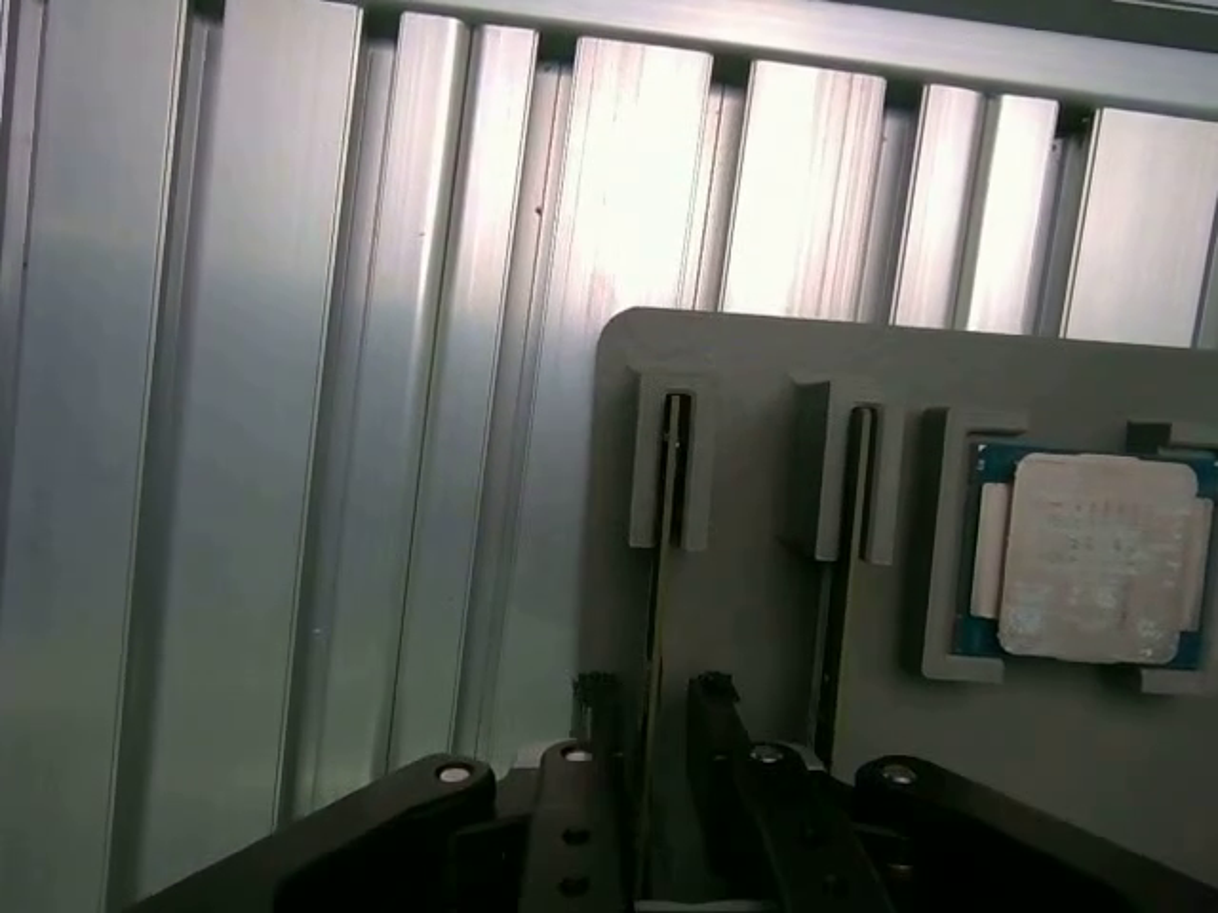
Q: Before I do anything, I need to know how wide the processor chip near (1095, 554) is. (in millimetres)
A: about 48 mm
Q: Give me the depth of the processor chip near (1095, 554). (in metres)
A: about 0.153 m
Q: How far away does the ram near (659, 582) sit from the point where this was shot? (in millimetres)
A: about 151 mm
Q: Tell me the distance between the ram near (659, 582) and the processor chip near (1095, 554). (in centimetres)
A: about 9.1 cm
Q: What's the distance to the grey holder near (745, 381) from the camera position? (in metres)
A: about 0.166 m
